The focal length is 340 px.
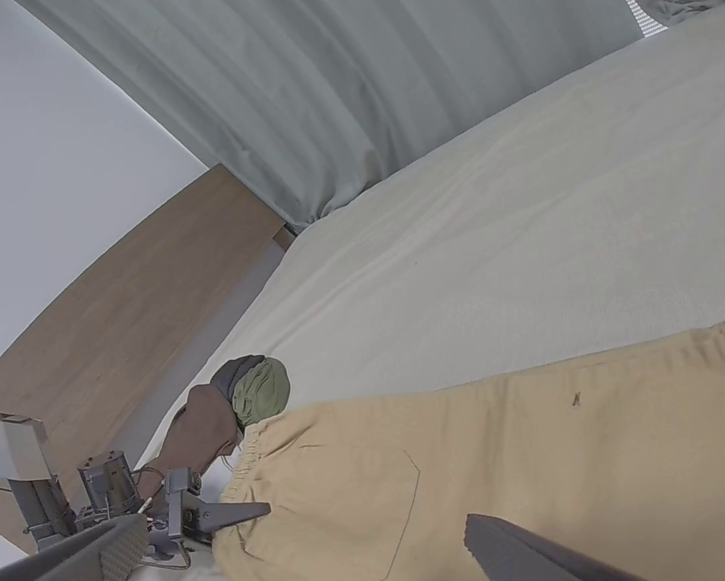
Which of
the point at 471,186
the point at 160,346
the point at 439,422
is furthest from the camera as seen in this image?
the point at 160,346

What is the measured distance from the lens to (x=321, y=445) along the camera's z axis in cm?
32.0

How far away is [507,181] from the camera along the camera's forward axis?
570mm

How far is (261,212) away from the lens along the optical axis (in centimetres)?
143.2

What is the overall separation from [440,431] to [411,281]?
0.951ft

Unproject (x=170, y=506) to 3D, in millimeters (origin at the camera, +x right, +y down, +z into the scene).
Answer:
(-183, 207, 259)

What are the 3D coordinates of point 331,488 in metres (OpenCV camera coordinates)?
(-0.024, 0.177, 0.278)

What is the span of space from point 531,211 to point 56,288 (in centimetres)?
120.4

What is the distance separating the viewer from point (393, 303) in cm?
50.9

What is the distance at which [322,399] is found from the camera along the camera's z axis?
17.30 inches

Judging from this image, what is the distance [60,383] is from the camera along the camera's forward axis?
0.69 meters

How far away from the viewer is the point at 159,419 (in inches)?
33.30

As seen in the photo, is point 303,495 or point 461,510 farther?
point 303,495

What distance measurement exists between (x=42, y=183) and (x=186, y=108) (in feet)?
2.08

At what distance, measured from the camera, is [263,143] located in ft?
4.27

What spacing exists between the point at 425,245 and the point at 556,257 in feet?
0.85

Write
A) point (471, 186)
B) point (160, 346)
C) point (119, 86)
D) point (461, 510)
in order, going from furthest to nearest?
point (119, 86), point (160, 346), point (471, 186), point (461, 510)

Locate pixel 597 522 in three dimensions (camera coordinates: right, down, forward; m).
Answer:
(0.141, 0.123, 0.152)

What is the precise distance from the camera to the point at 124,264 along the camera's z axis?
37.43 inches

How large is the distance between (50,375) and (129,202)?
0.69 metres

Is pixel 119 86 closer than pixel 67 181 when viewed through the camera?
No

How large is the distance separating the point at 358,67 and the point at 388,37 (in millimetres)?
146

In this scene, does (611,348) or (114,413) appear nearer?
(611,348)
